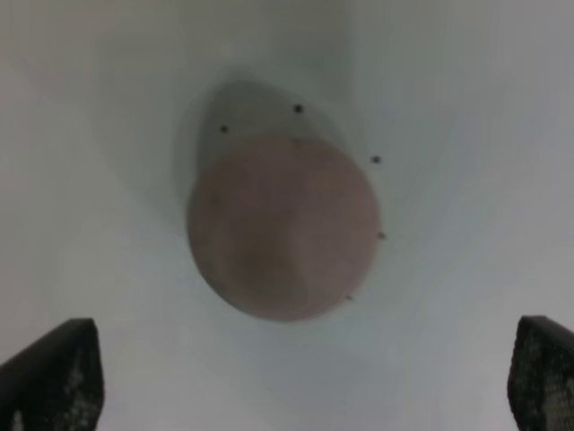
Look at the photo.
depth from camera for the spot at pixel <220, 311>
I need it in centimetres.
It's about 22.8 cm away.
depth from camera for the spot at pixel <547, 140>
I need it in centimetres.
It's about 21.1 cm away.
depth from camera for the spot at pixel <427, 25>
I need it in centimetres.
It's about 20.6 cm away.
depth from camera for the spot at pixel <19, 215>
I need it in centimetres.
It's about 22.3 cm away.
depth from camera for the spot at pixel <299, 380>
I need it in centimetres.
It's about 23.3 cm away.
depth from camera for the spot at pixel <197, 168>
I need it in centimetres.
It's about 21.8 cm away.
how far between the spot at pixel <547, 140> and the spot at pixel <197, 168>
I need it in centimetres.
About 13.6 cm, straight-line.
